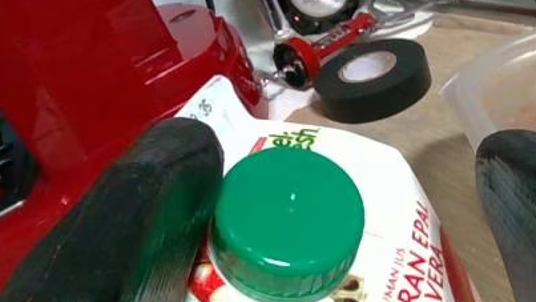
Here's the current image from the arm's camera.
Would you say the green cap at x=290, y=217 is wider than 0.035 m?
Options: No | Yes
Answer: No
Estimate the distance from the camera to the green cap at x=290, y=217.
Options: 0.181 m | 0.090 m | 0.045 m
Answer: 0.090 m
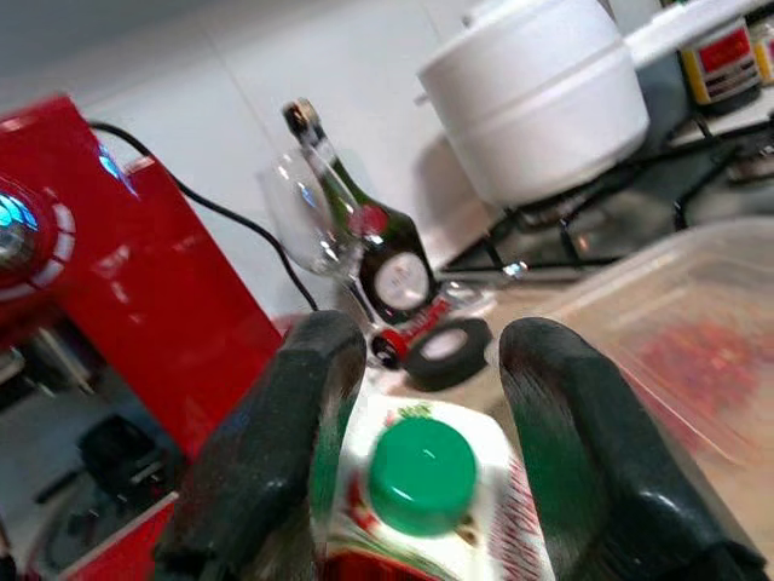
Estimate the distance from the camera to the red appliance at x=105, y=248.
Options: 2.294 m | 1.148 m | 0.288 m | 0.575 m
Answer: 0.288 m
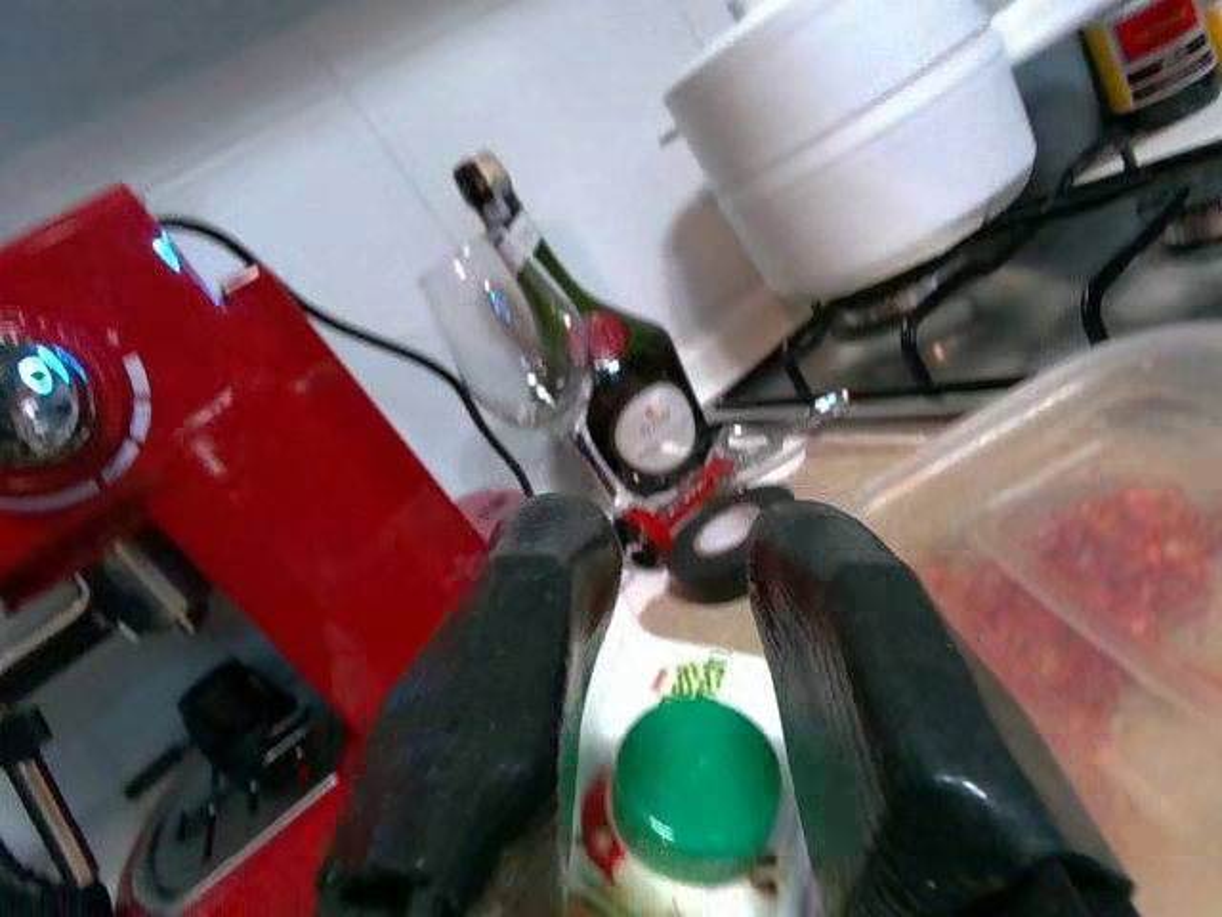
Estimate the distance from the camera to the green cap at x=697, y=772.
Options: 0.125 m | 0.071 m
Answer: 0.125 m
